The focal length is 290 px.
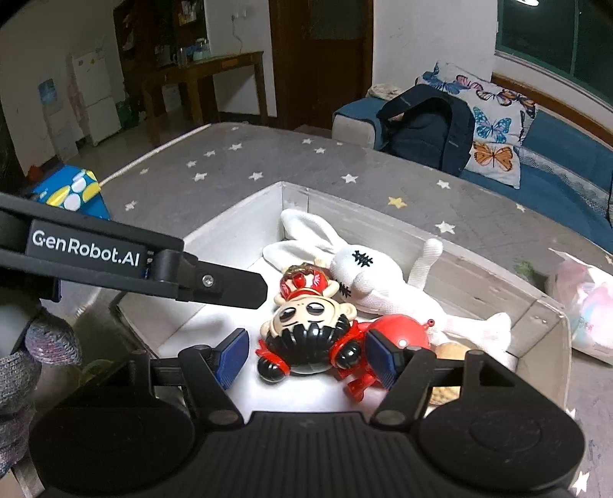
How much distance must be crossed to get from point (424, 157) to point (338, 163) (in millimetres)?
800

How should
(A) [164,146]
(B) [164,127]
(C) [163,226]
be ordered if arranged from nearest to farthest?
1. (C) [163,226]
2. (A) [164,146]
3. (B) [164,127]

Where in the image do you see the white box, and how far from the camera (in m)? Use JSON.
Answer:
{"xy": [245, 230], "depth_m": 0.255}

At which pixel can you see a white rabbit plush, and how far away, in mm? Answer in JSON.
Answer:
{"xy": [368, 276], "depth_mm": 204}

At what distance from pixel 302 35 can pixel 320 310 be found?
255.2cm

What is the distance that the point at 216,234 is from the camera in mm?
229

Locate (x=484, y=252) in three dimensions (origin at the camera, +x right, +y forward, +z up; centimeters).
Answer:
(21.0, 28.9, 1.5)

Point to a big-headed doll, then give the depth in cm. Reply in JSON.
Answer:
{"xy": [307, 322], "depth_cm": 17.4}

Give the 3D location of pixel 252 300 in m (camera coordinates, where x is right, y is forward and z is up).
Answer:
(-0.027, 0.142, -0.017)

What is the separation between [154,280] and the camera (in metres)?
0.079

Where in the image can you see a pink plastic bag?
(586, 303)

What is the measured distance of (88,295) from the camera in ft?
0.861

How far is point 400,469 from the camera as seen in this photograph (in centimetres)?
3.9

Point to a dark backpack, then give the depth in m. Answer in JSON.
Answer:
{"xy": [425, 126], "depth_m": 0.999}

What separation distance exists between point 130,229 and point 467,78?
5.604 ft

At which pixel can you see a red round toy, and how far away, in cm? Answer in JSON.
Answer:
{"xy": [399, 333], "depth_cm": 17.2}

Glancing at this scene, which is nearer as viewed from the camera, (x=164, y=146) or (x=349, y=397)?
(x=349, y=397)

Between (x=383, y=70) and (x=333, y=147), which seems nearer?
(x=333, y=147)

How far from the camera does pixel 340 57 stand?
178.2 cm

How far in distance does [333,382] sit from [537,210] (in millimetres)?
1256

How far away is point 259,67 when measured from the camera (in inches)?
78.13

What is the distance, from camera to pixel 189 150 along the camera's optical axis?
1.732ft

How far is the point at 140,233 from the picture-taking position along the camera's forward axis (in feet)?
0.245
